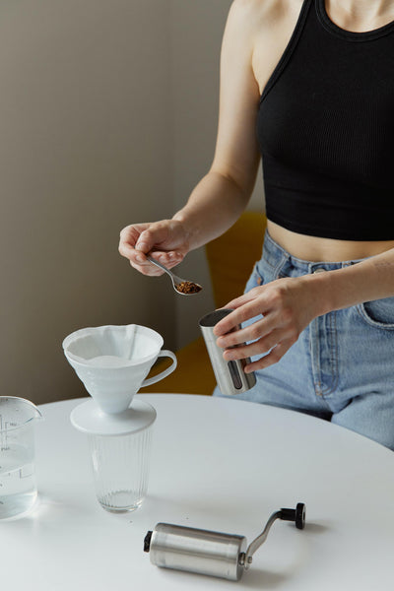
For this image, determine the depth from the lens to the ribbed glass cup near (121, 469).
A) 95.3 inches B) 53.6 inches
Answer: B
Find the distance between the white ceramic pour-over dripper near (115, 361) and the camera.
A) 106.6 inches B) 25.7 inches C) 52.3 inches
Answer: C
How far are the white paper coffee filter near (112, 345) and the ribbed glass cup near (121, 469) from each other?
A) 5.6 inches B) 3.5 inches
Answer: A
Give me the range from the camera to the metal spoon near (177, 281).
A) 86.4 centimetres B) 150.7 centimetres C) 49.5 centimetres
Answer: B
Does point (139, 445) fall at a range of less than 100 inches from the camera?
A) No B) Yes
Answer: B
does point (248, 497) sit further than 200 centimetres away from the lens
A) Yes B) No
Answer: B
